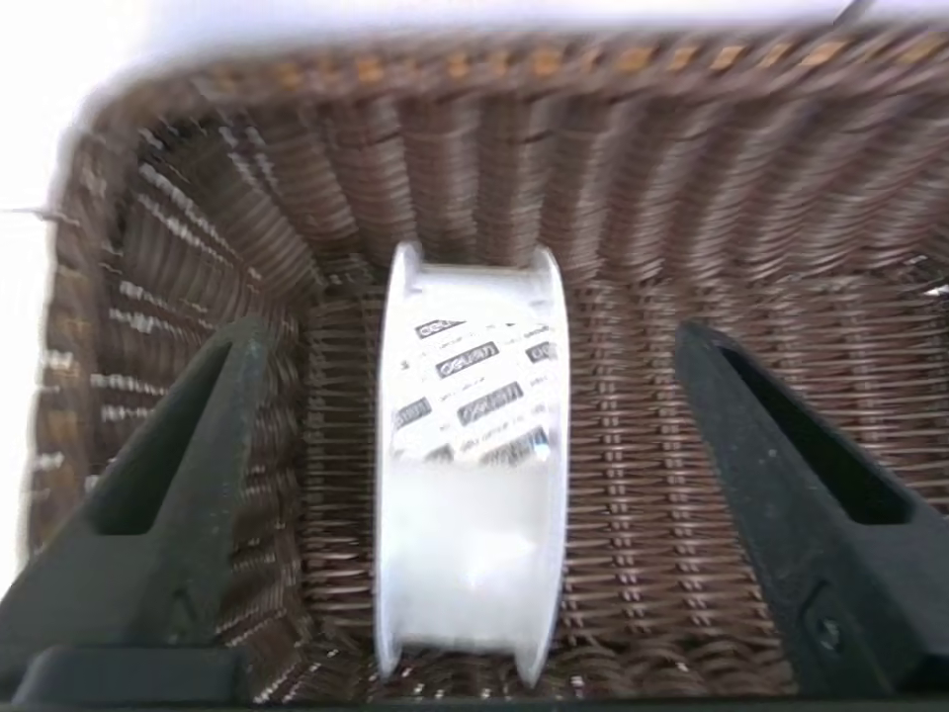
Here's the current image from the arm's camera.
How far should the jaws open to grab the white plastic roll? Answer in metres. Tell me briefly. roughly 0.038 m
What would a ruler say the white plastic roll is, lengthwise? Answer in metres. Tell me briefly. My estimate is 0.088 m.
